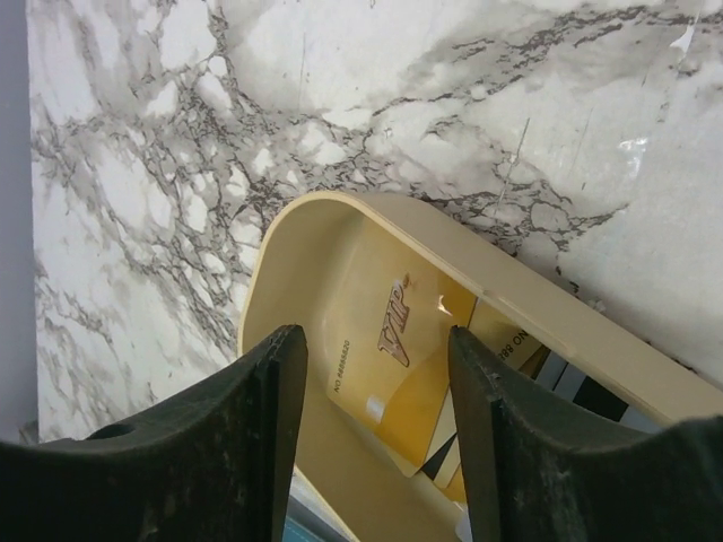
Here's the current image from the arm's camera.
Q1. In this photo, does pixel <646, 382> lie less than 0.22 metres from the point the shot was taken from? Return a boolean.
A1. True

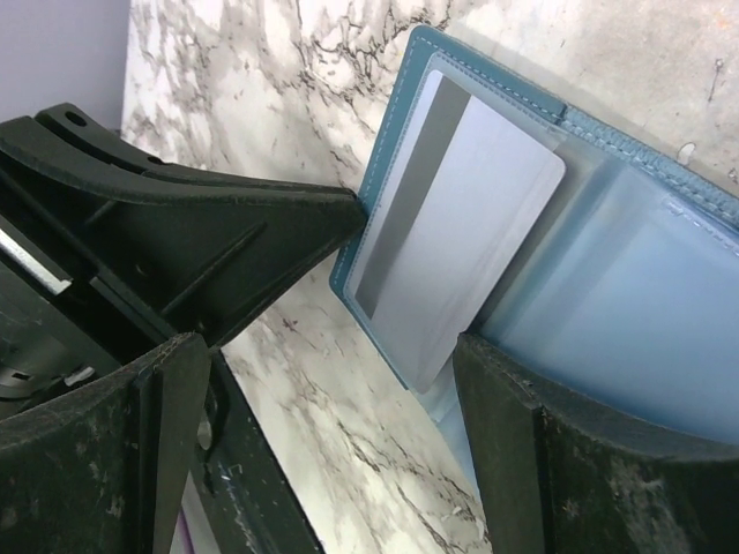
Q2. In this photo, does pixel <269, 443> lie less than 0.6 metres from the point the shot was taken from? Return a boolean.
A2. True

